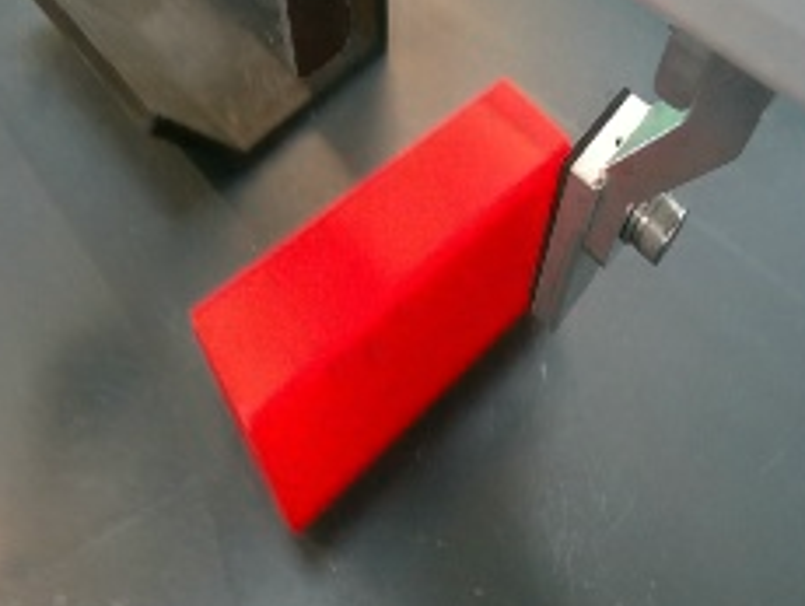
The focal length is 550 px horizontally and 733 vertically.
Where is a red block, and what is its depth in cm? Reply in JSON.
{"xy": [327, 348], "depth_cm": 11.9}
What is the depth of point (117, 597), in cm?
13.7
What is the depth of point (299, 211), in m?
0.196
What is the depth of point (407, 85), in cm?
22.8
